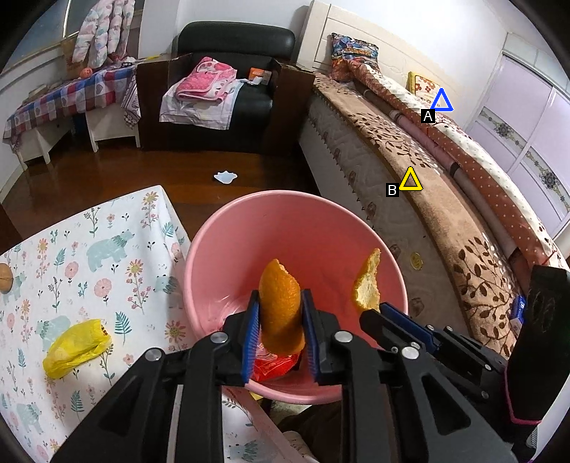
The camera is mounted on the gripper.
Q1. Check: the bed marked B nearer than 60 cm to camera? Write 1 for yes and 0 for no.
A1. 1

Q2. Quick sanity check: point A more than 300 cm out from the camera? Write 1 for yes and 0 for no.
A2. 0

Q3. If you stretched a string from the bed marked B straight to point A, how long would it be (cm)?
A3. 203.5

